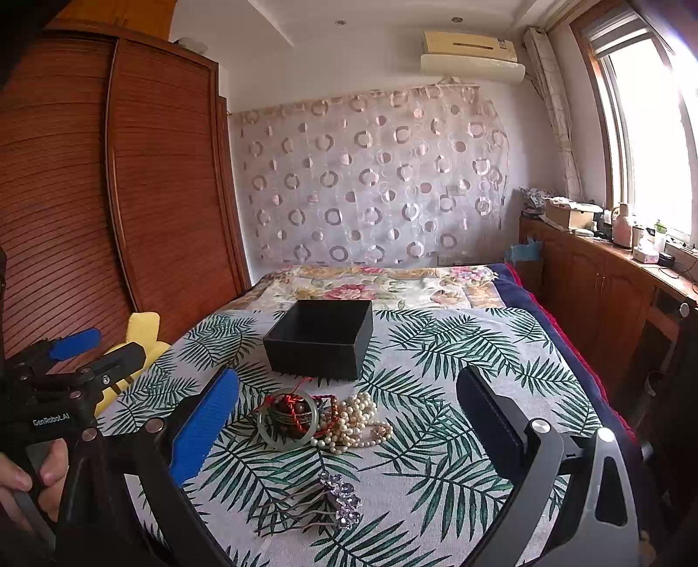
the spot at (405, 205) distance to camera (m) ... 2.05
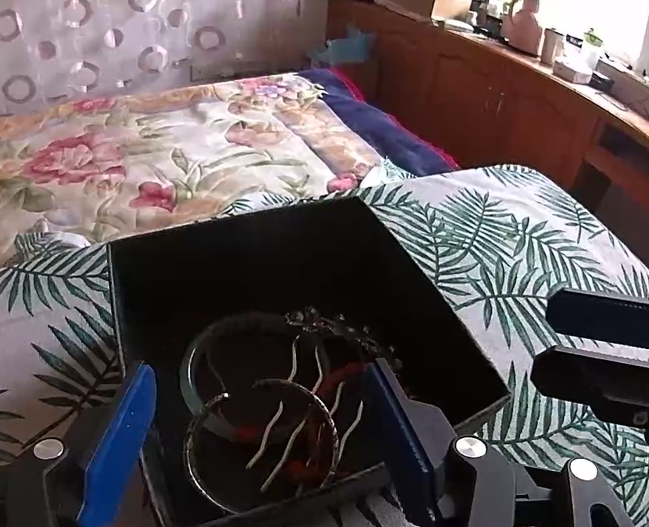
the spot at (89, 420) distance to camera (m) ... 0.08
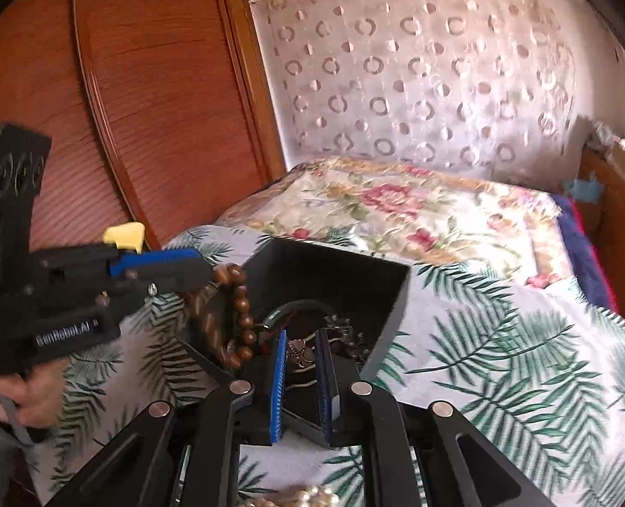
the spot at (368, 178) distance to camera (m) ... 1.18
